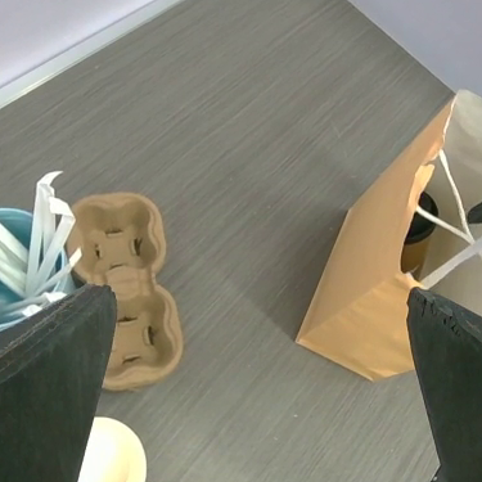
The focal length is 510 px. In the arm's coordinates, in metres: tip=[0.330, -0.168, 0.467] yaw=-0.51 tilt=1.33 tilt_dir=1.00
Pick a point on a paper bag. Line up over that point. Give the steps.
Paper bag: at (354, 325)
Where the gripper would land: (167, 422)
Offset right in the picture ≈ 0.166 m
Offset up in the picture ≈ 0.080 m
Picture right, in the arm's axes = (cos(yaw), sin(yaw)) = (cos(-0.51), sin(-0.51)) = (0.873, -0.488)
Picture up, in the arm's axes = (-sin(yaw), cos(yaw)) = (0.488, 0.873)
Move = offset right · picture right + offset up · picture up = 0.166 · (0.873, -0.488) + 0.080 · (0.488, 0.873) = (0.184, -0.011) m
Target = tip + move = (0.330, -0.168) + (0.184, -0.011) = (0.514, -0.179) m
Length of the move = √(0.184² + (-0.011)²) = 0.184 m
Lined up to begin with (within 0.02 m)? 0.184 ≥ 0.02, so no
